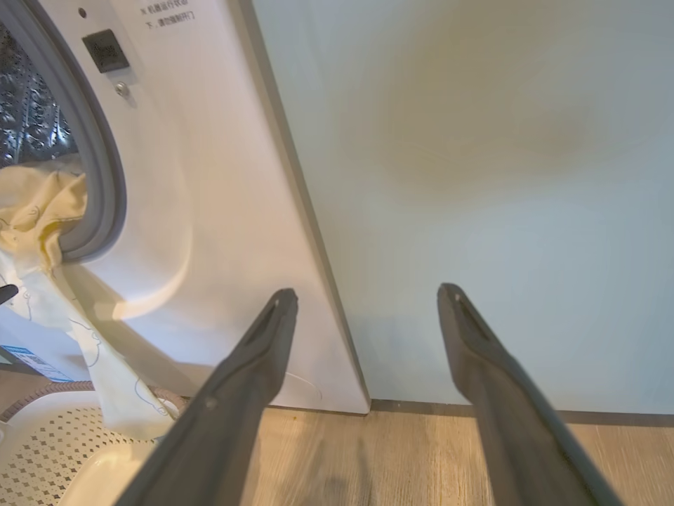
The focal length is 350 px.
Seen from the camera, point 54,27 lies at a depth of 8.6 in.
Of point 364,245 and point 81,429, nearest the camera position is point 364,245.
From the viewpoint of this photo, point 239,324 is 14.5 in away.
